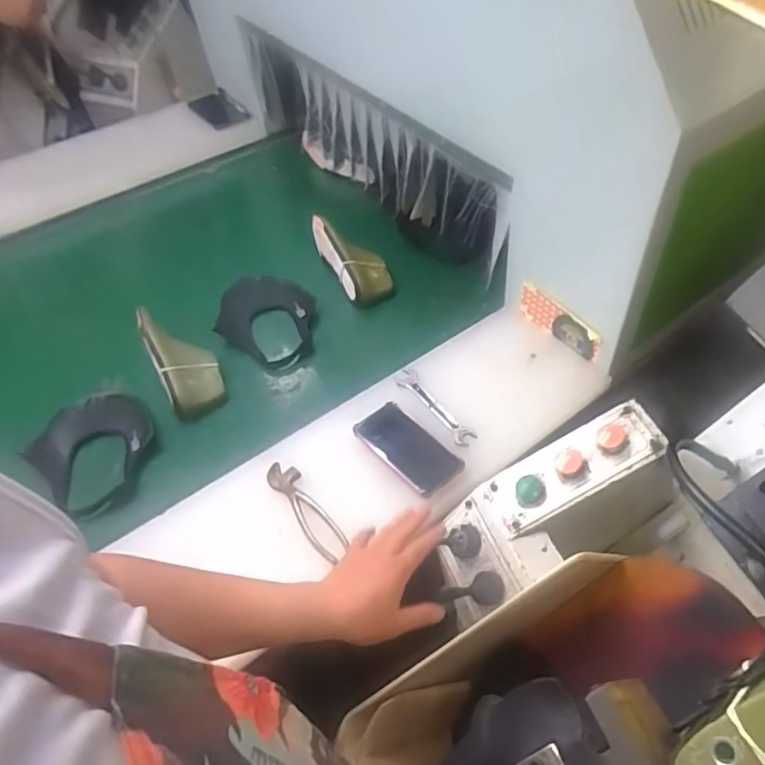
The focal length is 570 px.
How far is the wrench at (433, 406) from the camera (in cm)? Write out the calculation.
Edge pixels: (399, 373), (470, 444)
Physical size parallel to the image plane ≈ 15.3 cm
Apparent size = √((470 - 399)² + (444 - 373)²) = 100 px
Depth = focal length · physical size / apparent size = 570 · 15.3 / 100 = 87.2 cm
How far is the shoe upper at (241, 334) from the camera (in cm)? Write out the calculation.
Edge pixels: (214, 324), (316, 323)
Physical size parallel to the image plane ≈ 18.6 cm
Apparent size = √((316 - 214)² + (324 - 323)²) = 102 px
Depth = focal length · physical size / apparent size = 570 · 18.6 / 102 = 103.9 cm
